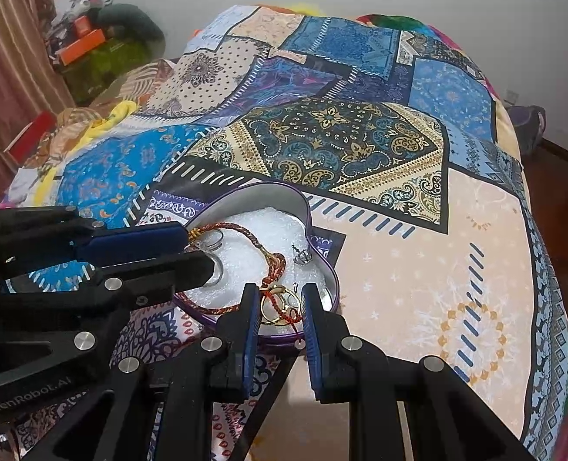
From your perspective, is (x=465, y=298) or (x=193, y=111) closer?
(x=465, y=298)

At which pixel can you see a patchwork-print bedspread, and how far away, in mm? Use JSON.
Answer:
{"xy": [371, 148], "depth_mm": 222}

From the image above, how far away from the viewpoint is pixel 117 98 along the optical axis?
84.3 centimetres

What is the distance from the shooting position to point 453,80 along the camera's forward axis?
431 millimetres

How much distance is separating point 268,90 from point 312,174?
296mm

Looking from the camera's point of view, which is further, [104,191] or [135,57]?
[135,57]

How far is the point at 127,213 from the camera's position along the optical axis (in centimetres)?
21.6

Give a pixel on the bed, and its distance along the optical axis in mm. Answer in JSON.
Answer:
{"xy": [386, 272], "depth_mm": 164}

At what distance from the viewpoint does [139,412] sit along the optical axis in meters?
0.052

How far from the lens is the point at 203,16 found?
44.20 inches

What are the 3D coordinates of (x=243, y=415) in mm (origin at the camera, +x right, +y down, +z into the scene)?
(-19, 92, 110)

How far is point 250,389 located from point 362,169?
194mm

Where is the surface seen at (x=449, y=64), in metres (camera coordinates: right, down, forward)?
(0.381, -0.375, 0.438)

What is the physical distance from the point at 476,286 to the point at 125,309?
201mm

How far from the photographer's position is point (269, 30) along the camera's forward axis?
526 millimetres

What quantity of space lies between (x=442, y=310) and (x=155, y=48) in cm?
197.1

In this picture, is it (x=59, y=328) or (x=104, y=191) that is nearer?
(x=59, y=328)

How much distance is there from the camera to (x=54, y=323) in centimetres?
6.0

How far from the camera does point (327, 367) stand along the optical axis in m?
0.070
